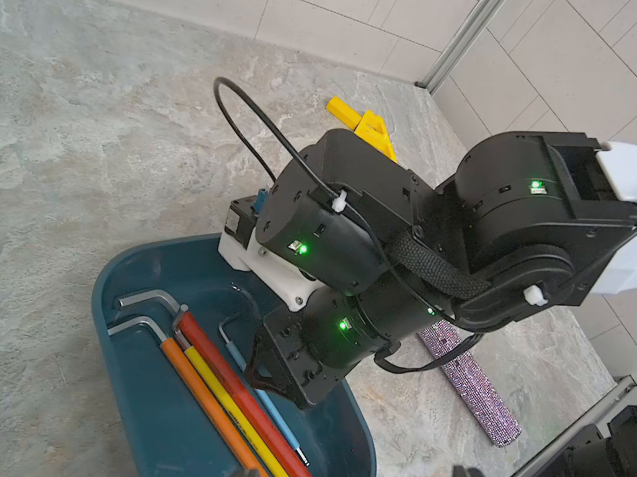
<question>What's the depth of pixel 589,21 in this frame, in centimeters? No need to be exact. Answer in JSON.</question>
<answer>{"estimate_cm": 68}</answer>
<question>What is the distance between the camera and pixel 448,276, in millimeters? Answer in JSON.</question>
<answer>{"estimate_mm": 203}</answer>
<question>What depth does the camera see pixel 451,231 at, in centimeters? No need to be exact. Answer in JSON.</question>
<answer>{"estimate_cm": 22}</answer>
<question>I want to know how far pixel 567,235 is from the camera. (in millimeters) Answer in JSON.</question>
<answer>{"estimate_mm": 179}</answer>
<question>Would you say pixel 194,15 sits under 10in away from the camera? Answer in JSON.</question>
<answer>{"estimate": false}</answer>
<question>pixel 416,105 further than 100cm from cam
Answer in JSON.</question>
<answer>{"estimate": false}</answer>
